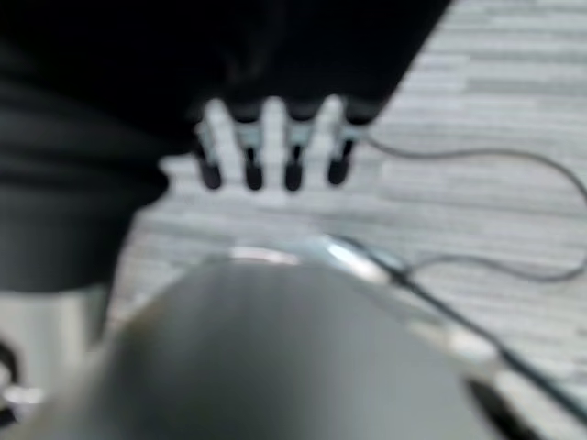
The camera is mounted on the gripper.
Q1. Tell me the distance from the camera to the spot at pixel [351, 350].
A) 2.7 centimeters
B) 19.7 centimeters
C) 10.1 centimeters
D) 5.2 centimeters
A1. C

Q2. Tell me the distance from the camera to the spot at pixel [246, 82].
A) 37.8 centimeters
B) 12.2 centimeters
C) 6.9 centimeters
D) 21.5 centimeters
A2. C

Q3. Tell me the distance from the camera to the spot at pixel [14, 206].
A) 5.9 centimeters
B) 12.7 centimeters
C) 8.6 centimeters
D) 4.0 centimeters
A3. C

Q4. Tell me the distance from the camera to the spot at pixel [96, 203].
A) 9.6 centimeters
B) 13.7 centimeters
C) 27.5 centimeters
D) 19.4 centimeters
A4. A

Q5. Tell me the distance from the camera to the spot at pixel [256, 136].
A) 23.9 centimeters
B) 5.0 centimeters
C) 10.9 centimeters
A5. C

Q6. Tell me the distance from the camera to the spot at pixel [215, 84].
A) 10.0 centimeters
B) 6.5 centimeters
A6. B

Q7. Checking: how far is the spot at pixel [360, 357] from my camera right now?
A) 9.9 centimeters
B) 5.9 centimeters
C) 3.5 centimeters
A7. A

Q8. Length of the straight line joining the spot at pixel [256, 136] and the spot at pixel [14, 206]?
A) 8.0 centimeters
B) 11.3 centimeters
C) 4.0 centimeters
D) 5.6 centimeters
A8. A

